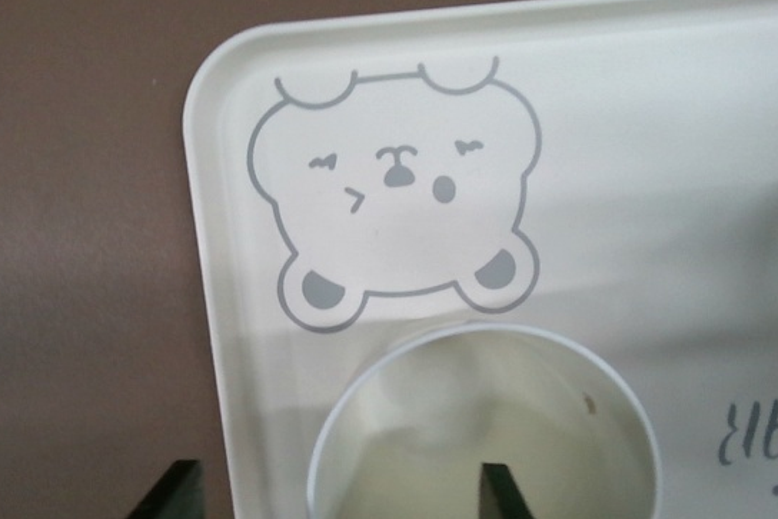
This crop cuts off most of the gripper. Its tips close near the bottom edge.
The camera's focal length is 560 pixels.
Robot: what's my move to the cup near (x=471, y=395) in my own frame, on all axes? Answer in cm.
Right 4.4 cm, up 2.2 cm, forward 3.4 cm.
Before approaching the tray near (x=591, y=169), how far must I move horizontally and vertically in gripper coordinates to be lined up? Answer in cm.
Right 8.8 cm, up 10.2 cm.
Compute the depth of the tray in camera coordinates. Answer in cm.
~19.8 cm.
